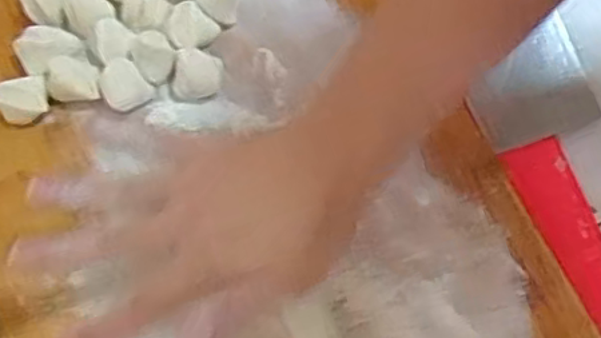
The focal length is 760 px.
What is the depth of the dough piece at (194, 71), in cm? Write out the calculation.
Endpoints: (195, 48), (195, 101)
Actual size ≈ 3.2 cm
Size in the image = 101 - 48 = 53 px
Distance = focal length · actual size / size in the image = 760 · 3.2 / 53 = 45.9 cm
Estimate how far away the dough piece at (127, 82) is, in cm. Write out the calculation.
Endpoints: (106, 63), (142, 106)
Actual size ≈ 3.3 cm
Size in the image = √((142 - 106)² + (106 - 63)²) = 56 px
Distance = focal length · actual size / size in the image = 760 · 3.3 / 56 = 44.8 cm
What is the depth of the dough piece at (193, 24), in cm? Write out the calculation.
Endpoints: (173, 7), (211, 43)
Actual size ≈ 3.2 cm
Size in the image = √((211 - 173)² + (43 - 7)²) = 52 px
Distance = focal length · actual size / size in the image = 760 · 3.2 / 52 = 46.8 cm
